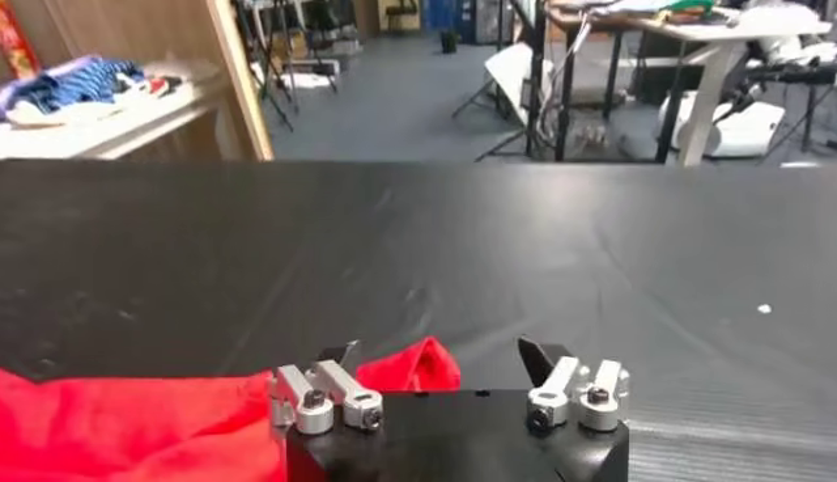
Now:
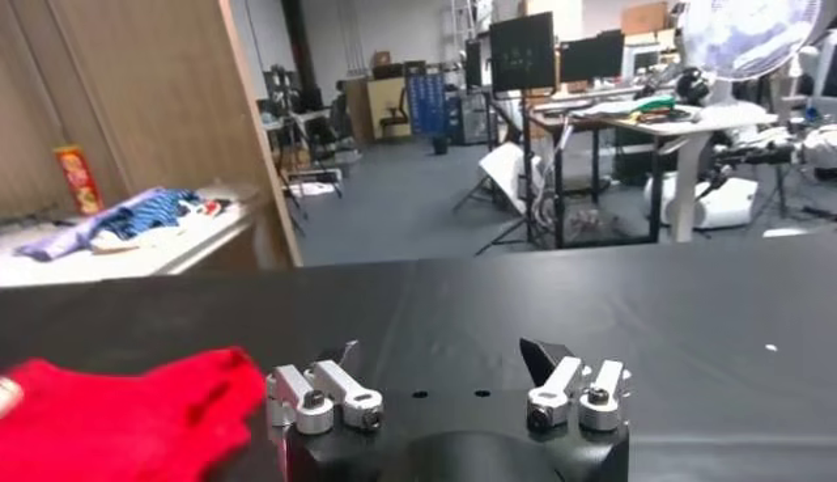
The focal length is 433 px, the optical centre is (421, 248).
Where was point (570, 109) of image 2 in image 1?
[592, 5]
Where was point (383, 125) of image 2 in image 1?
[390, 14]
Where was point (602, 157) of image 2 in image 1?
[621, 69]
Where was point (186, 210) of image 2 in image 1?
[125, 85]
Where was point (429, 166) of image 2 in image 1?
[434, 66]
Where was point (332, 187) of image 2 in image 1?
[328, 81]
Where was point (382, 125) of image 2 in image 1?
[389, 14]
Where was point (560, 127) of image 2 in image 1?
[577, 26]
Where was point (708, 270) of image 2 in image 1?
[706, 202]
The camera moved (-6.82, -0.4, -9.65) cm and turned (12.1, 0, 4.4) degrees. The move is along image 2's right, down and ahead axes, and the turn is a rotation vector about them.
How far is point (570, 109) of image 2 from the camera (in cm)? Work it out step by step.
Same point in image 1: (592, 5)
Lens distortion: small
With the camera's turn undone = (592, 5) rotated by (-12.1, 0, -4.4) degrees = (563, 103)
Disparity in x = 563 - 570 = -7 px, too small to triangulate
Depth ≈ 230.4 cm
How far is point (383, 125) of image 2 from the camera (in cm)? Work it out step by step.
Same point in image 1: (390, 14)
Lens distortion: small
With the camera's turn undone = (390, 14) rotated by (-12.1, 0, -4.4) degrees = (380, 124)
Disparity in x = 380 - 383 = -3 px, too small to triangulate
Depth ≈ 715.0 cm
